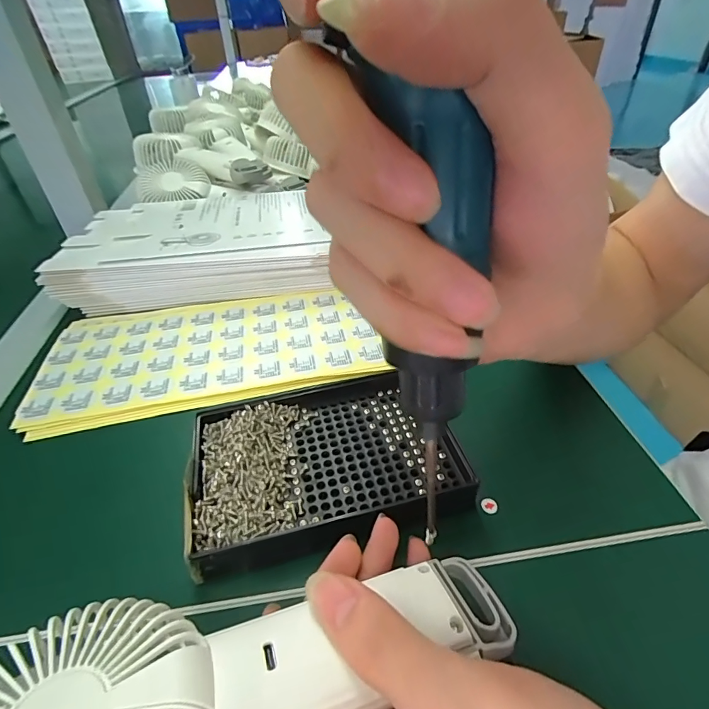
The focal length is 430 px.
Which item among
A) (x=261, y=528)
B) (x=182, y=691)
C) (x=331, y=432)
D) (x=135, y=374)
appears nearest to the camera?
(x=182, y=691)

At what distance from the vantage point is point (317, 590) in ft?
0.487

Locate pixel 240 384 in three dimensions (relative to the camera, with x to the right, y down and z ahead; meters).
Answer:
(-0.079, 0.021, 0.298)

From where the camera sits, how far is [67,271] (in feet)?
1.163

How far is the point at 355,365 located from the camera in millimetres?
306

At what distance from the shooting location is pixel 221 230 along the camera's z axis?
0.397 metres

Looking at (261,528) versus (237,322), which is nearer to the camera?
(261,528)

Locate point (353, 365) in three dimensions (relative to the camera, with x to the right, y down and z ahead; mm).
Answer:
(-1, 8, 306)

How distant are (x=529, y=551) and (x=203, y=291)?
317mm

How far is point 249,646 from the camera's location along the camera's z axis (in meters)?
0.140

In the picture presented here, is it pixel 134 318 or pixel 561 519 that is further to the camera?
pixel 134 318

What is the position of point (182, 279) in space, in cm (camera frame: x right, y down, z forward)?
(-14.9, -6.5, 37.0)

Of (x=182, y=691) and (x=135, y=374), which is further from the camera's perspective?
(x=135, y=374)

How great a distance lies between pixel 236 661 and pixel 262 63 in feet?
7.363

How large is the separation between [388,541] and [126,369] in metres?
0.232

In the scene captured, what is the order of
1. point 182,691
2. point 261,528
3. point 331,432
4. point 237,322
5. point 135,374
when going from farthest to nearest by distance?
point 237,322
point 135,374
point 331,432
point 261,528
point 182,691

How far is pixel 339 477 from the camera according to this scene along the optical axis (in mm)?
223

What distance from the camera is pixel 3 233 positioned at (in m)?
0.901

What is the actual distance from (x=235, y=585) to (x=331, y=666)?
7.9 cm

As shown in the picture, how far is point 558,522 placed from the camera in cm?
21.2

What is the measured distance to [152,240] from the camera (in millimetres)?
385

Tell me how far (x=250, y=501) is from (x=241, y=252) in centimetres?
22.8

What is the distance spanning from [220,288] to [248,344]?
78 mm
